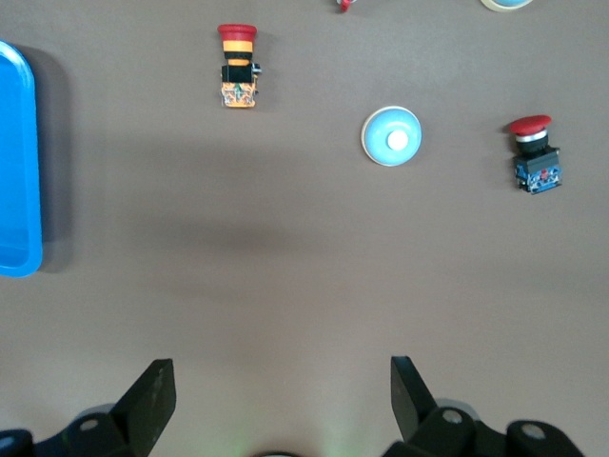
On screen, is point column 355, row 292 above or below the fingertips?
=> Above
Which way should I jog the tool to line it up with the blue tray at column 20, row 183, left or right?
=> Left
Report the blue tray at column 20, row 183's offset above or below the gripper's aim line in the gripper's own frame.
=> 3.3 in up
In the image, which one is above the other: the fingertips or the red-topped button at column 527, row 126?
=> The red-topped button at column 527, row 126
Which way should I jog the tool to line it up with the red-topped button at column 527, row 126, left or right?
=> Right
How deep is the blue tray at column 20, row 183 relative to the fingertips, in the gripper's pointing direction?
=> 11.1 in
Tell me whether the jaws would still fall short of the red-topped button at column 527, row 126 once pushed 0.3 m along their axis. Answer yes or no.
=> No
